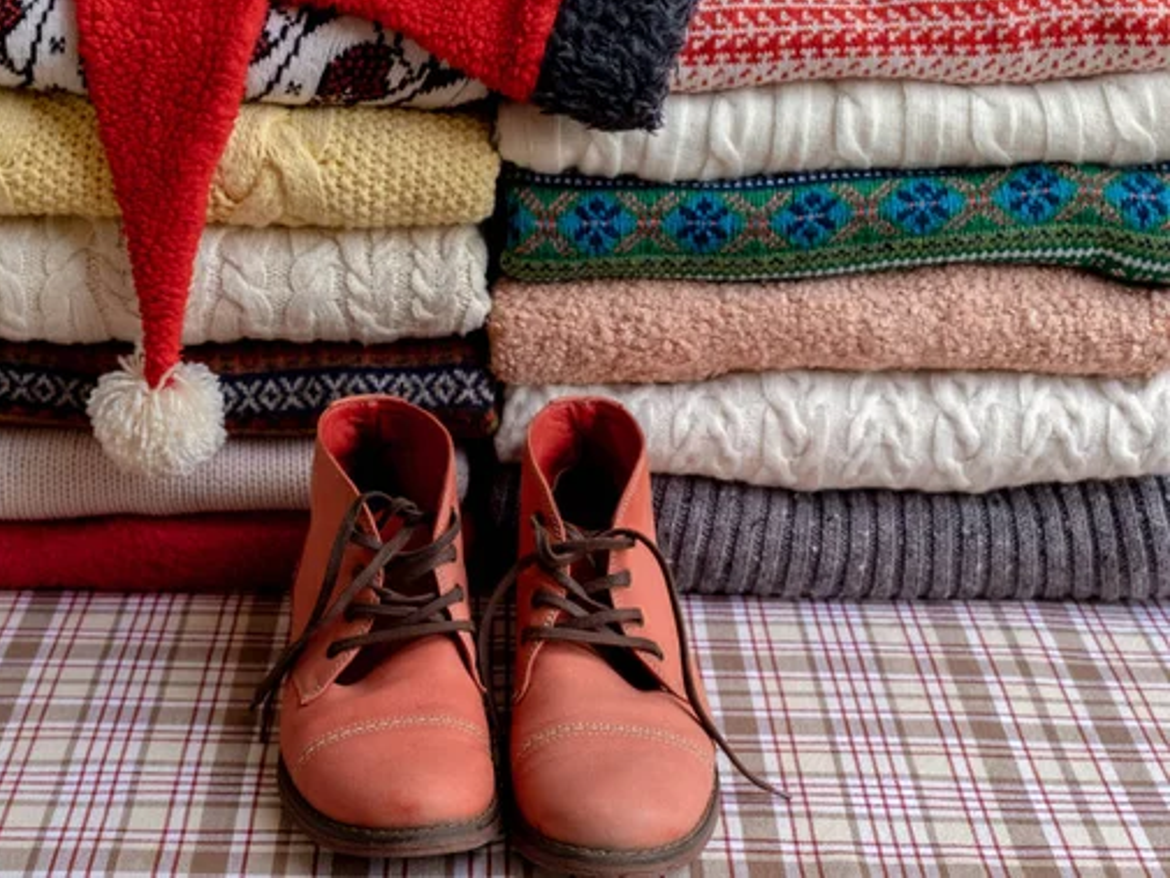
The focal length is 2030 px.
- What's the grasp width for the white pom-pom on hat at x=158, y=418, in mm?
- Just about 67 millimetres.
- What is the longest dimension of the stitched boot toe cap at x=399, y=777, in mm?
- It's 91 millimetres long.
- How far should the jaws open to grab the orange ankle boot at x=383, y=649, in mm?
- About 89 millimetres.
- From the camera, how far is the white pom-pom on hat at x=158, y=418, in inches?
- Estimated at 39.4 inches.
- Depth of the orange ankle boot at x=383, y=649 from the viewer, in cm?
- Roughly 99.7 centimetres.
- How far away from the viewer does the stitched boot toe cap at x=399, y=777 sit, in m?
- I'd estimate 0.922 metres.
